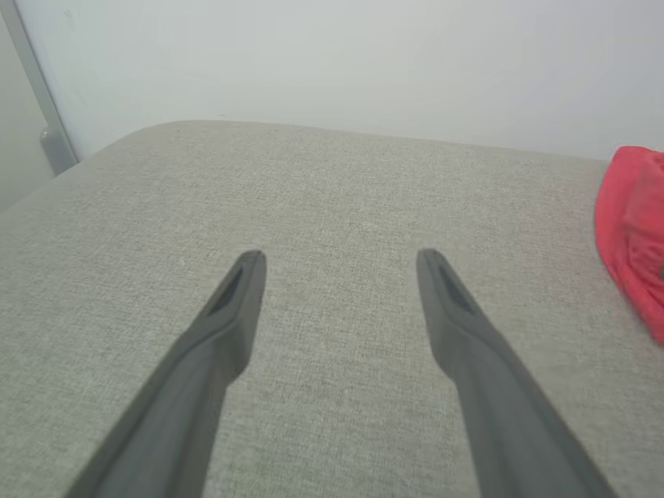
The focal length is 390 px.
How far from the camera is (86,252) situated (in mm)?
266

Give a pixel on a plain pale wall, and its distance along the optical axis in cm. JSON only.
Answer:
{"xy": [357, 43], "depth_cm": 52.4}

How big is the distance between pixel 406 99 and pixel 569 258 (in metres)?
0.39

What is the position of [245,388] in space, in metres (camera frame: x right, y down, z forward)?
(-0.041, 0.066, 0.186)

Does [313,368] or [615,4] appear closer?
[313,368]

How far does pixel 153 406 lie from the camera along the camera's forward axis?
6.7 centimetres

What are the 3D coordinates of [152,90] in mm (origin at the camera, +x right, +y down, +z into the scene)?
(-305, -270, 653)

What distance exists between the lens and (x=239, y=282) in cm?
9.4

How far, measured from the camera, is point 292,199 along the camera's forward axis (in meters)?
0.30

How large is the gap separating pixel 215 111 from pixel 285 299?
52.7 cm

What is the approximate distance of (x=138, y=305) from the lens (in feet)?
0.74

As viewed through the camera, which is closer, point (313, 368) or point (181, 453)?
point (181, 453)

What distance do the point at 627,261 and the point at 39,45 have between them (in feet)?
2.90

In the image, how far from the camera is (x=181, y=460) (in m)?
0.06

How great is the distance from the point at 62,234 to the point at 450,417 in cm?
28.7

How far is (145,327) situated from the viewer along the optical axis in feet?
0.70

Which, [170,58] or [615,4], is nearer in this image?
[615,4]

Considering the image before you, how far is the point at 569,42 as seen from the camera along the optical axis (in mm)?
456
